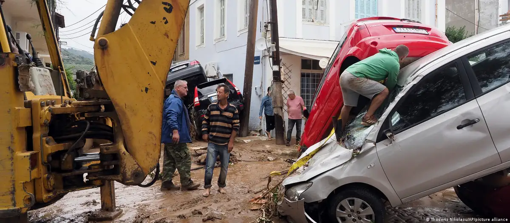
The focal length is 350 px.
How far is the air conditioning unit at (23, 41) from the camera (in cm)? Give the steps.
Opposite edges: (22, 31), (26, 51)
Real size ≈ 34.5 cm
Apparent size = √((26 - 22)² + (51 - 31)²) = 20 px
Depth = focal length · real size / apparent size = 350 · 34.5 / 20 = 603.8 cm
